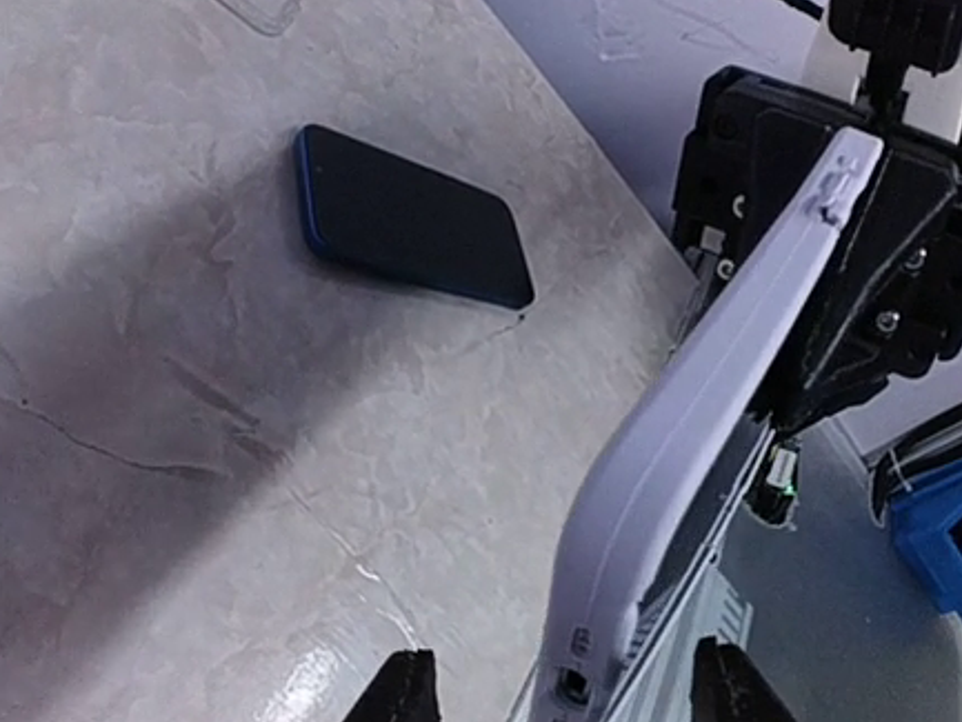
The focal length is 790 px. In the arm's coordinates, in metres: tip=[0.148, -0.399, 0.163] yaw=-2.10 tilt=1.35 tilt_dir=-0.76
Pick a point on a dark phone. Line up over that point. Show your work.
Dark phone: at (383, 214)
Going straight down, the gripper lands at: (565, 680)
Error right in the image ≈ 0.032 m, ignoring height (the point only appears left of the landing spot because of the viewpoint)
Error up in the image ≈ 0.250 m
Image right, in the arm's axes = (cos(yaw), sin(yaw)) = (cos(-2.10), sin(-2.10)) = (-0.505, -0.863)
Image up, in the arm's axes = (-sin(yaw), cos(yaw)) = (0.863, -0.505)
Move = error right × image right + error up × image up = 0.032 × (-0.505, -0.863) + 0.250 × (0.863, -0.505) = (0.200, -0.154) m
Target = tip + move = (0.148, -0.399) + (0.200, -0.154) = (0.348, -0.553) m
Distance to move = √(0.200² + (-0.154)²) = 0.252 m
Lined up before the move (within 0.02 m)? 0.252 ≥ 0.02, so no
